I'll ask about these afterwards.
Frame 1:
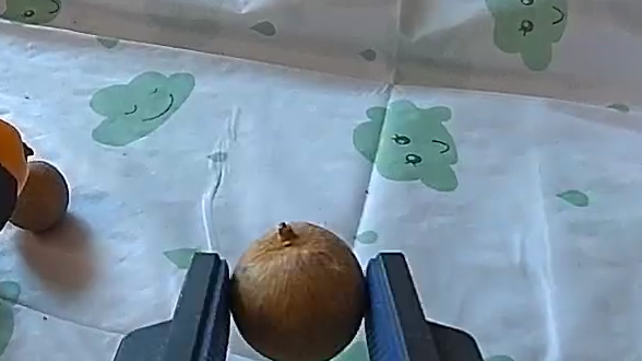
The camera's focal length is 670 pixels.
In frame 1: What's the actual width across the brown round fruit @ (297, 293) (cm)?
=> 2.5 cm
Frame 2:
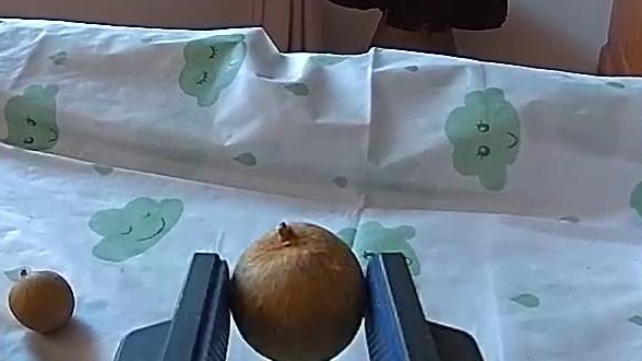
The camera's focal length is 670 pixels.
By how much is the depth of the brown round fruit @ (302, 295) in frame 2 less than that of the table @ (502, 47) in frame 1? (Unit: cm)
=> 21.7 cm
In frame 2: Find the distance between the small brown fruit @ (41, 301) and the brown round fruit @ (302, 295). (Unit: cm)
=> 17.6 cm
